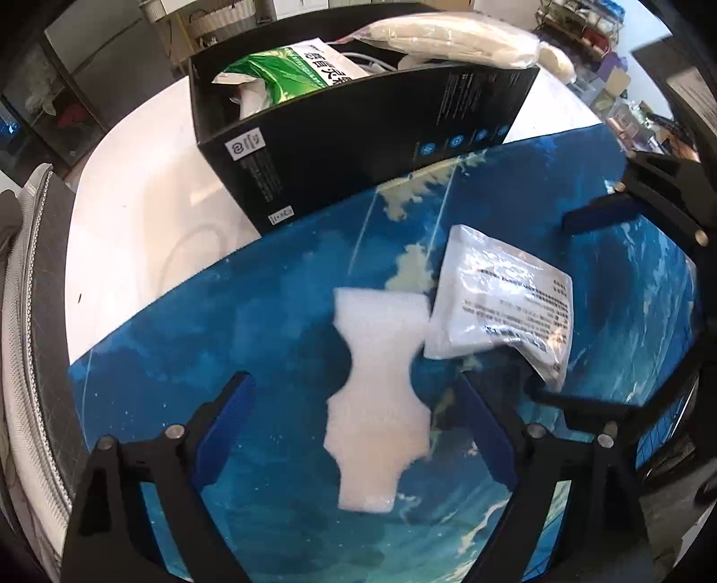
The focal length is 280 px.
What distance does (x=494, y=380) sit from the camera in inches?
4.66

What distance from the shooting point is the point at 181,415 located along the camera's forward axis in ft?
0.380

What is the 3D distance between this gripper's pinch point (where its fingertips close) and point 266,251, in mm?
75

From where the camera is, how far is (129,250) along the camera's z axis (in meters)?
0.143

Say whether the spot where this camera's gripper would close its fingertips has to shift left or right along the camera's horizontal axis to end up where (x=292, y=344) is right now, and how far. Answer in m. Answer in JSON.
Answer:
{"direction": "left", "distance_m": 0.030}

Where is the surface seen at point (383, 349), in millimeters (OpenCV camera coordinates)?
(12, 24, 123)

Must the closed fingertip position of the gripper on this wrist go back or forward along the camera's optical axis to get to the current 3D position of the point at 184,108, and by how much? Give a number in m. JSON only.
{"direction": "forward", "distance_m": 0.052}

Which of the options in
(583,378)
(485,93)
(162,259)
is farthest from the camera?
(162,259)

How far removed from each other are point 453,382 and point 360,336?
49 millimetres

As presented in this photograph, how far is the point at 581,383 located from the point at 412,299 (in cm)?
11.6

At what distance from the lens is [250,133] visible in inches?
2.87

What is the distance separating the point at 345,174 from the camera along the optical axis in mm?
119

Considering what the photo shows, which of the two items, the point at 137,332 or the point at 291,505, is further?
the point at 137,332

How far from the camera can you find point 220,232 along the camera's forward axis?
0.143 meters

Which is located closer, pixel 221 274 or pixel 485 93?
pixel 485 93

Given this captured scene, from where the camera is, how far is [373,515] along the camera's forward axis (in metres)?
0.103

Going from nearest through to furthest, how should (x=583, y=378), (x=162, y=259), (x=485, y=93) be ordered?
(x=485, y=93), (x=583, y=378), (x=162, y=259)

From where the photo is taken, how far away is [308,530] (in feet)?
0.330

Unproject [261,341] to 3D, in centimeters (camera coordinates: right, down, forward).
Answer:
(-4.5, 2.1, 12.5)

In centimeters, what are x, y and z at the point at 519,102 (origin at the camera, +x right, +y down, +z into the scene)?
(8.9, -10.7, 10.2)

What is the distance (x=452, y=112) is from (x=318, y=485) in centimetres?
18.6

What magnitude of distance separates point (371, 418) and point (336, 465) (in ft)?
0.094

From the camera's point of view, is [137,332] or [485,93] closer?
[485,93]

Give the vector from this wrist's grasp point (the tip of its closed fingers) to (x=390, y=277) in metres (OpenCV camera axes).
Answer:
(0.017, -0.044, 0.001)

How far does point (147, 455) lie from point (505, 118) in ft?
0.722

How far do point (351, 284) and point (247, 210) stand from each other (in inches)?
2.34

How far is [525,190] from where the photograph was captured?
144 mm
